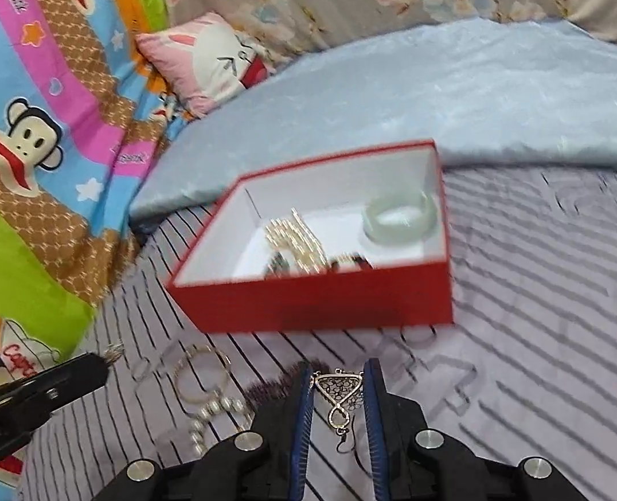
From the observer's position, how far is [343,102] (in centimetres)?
61.8

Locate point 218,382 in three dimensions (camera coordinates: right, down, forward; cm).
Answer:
(-7.7, 10.9, 27.7)

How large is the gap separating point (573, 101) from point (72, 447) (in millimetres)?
782

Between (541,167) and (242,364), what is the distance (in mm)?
380

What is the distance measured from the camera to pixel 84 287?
53.5 centimetres

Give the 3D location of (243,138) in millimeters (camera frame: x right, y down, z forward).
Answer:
(-124, -212, 642)

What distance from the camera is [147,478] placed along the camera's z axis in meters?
0.061

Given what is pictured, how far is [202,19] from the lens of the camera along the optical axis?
0.989m

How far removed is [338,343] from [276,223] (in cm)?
16.5

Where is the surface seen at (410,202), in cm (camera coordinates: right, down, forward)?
(10.4, -5.1, 35.7)

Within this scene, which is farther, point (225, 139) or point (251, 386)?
point (225, 139)

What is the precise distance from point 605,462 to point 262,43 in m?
1.349

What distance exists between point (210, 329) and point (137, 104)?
0.778 meters

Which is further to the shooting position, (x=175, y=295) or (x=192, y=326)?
(x=192, y=326)

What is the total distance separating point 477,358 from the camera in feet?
0.689

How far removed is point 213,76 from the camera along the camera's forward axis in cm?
94.9

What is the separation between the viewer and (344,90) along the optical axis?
681 mm

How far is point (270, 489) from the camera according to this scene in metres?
0.063

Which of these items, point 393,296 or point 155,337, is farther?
point 155,337

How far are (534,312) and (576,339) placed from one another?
3.9 cm

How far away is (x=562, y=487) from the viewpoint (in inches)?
1.88

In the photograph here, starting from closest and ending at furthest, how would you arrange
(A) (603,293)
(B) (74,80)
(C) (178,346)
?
(A) (603,293), (C) (178,346), (B) (74,80)

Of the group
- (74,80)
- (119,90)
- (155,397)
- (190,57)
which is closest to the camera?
(155,397)
